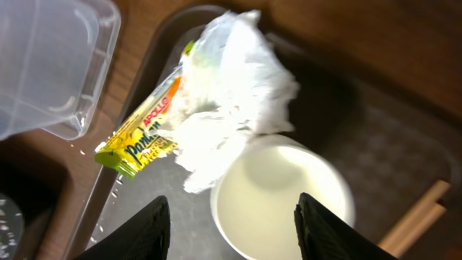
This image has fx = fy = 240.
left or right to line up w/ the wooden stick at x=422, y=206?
Right

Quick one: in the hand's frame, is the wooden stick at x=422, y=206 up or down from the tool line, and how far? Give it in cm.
7.6 centimeters down

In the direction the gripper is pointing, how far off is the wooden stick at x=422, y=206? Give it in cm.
Approximately 8.8 centimeters

